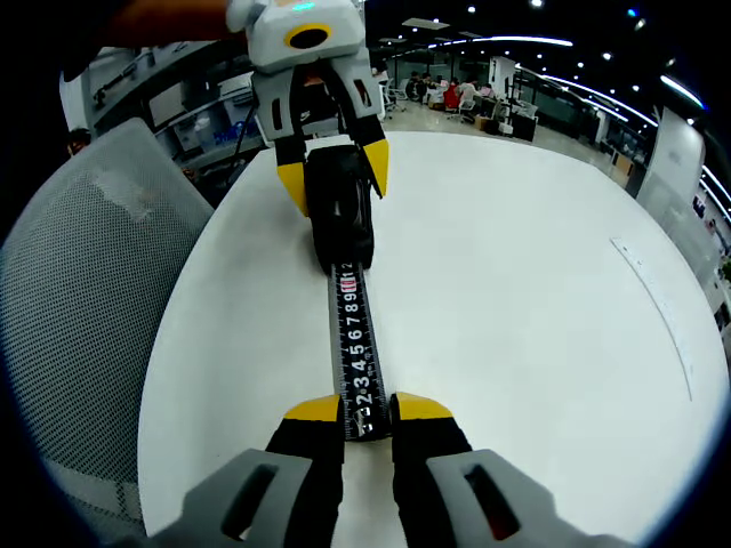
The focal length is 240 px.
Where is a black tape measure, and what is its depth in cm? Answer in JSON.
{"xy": [359, 368], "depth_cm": 12.3}
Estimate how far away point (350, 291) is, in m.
0.164
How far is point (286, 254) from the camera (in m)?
0.209
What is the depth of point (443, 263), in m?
0.194
